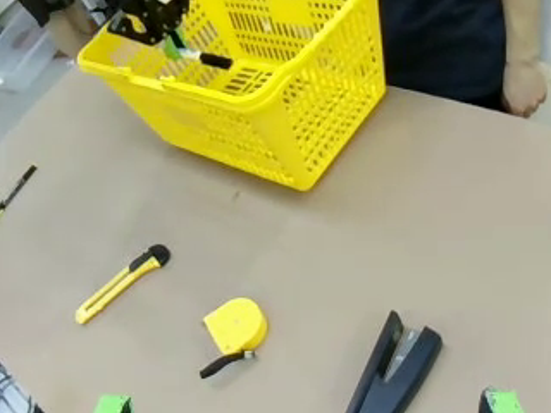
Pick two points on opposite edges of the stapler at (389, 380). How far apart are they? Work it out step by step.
Physical size ≈ 5.0 cm
Edges: (365, 369), (415, 393)
Size in the image = √((415 − 365)² + (393 − 369)²) = 55 px
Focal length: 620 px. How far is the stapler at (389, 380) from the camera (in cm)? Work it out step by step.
Depth = focal length × physical size ÷ size in the image = 620 × 5.0 ÷ 55 = 56.4 cm
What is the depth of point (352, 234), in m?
0.689
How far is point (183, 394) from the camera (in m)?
0.634
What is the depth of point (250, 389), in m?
0.613
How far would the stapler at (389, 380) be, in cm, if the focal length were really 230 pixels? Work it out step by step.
Depth = focal length × physical size ÷ size in the image = 230 × 5.0 ÷ 55 = 20.9 cm
